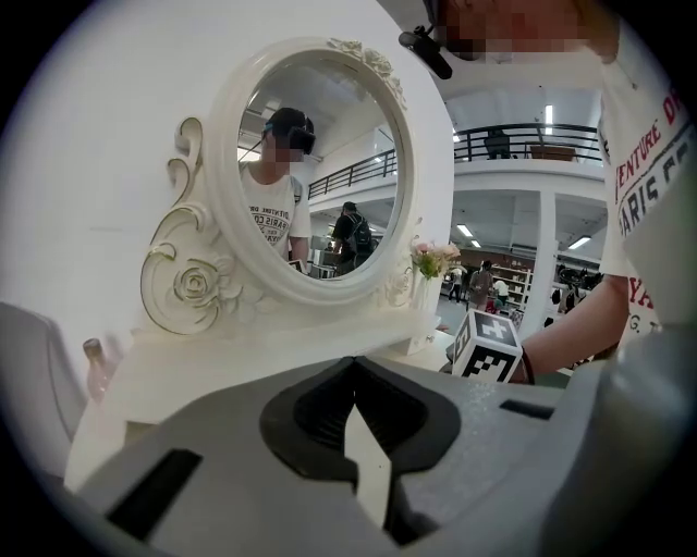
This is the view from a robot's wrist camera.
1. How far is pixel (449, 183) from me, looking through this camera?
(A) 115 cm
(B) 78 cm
(B) 78 cm
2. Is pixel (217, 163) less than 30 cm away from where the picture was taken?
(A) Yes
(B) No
(A) Yes
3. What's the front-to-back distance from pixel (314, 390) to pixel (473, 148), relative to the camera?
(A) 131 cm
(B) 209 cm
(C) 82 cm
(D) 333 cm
(B) 209 cm
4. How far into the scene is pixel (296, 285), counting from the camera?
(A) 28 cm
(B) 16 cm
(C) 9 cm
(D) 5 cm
(A) 28 cm
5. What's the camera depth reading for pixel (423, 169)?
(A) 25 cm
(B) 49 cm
(B) 49 cm
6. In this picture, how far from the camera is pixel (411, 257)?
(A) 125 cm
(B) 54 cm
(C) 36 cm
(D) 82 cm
(B) 54 cm
